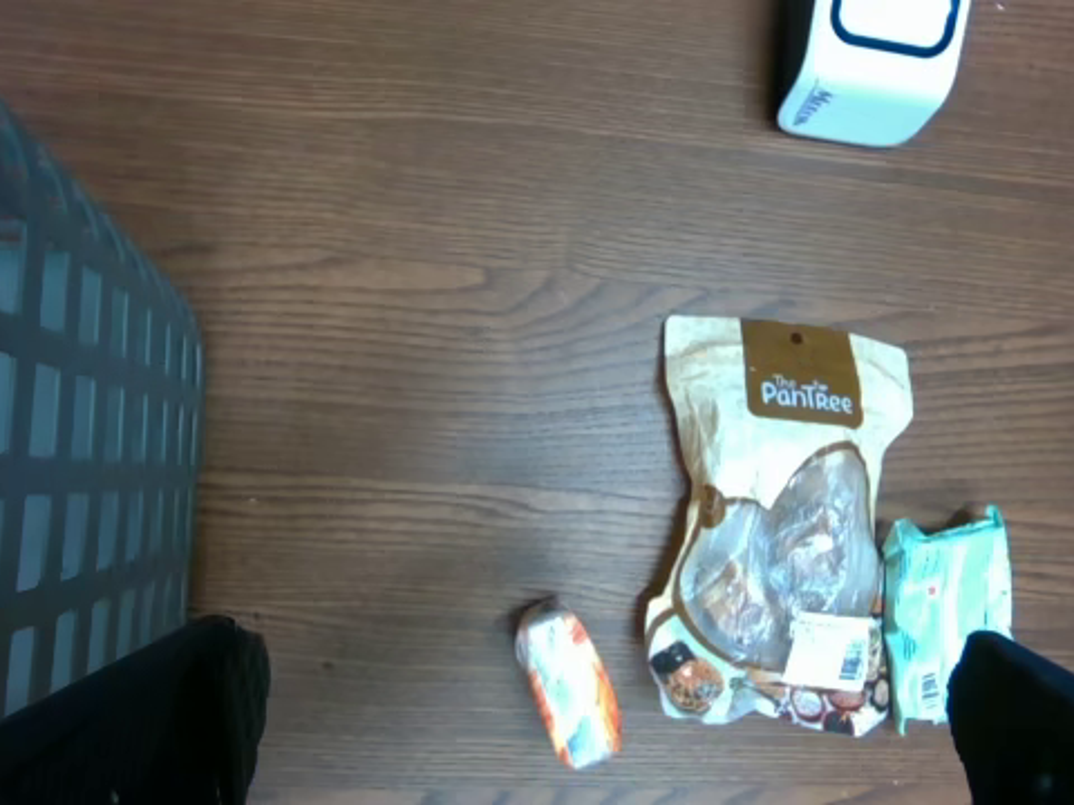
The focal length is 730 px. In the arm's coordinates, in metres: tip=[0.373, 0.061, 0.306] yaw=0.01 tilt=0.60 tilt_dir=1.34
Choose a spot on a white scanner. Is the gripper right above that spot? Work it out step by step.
White scanner: at (871, 48)
Going straight down, the gripper lands at: (507, 535)
Offset right in the picture ~ 0.188 m
Offset up in the picture ~ 0.266 m
Picture right, in the arm's axes = (cos(yaw), sin(yaw)) = (cos(0.01), sin(0.01)) = (1.000, 0.010)
Picture up, in the arm's axes = (-sin(yaw), cos(yaw)) = (-0.010, 1.000)
Move = offset right * picture right + offset up * picture up = 0.188 * (1.000, 0.010) + 0.266 * (-0.010, 1.000) = (0.185, 0.268) m
New position = tip + move = (0.373, 0.061) + (0.185, 0.268) = (0.558, 0.329) m
Distance to move = sqrt(0.185**2 + 0.268**2) = 0.326 m
Lined up (within 0.02 m)? 0.326 >= 0.02, so no
